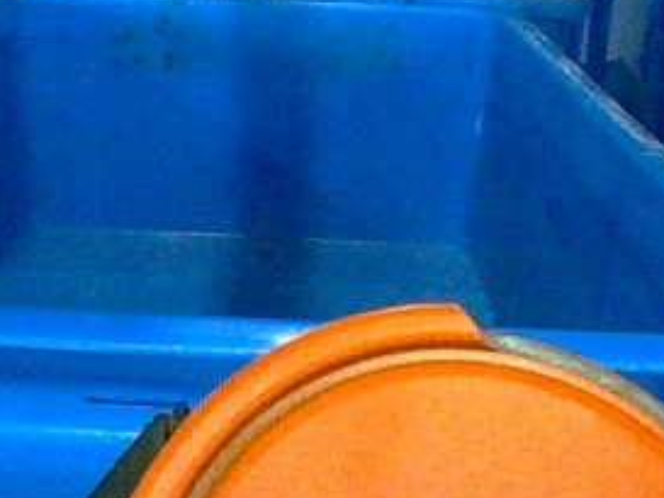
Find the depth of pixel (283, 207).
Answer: About 0.639 meters.
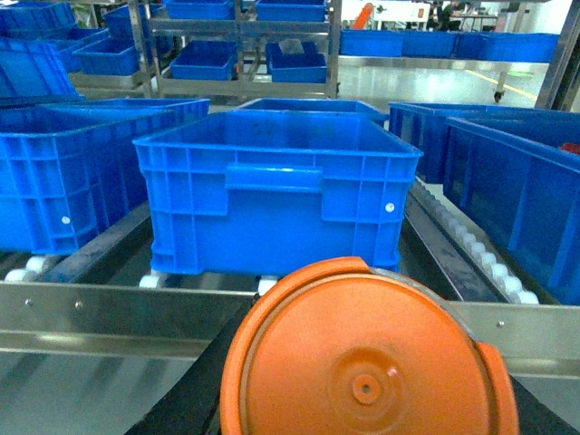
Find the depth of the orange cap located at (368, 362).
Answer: About 0.068 meters.
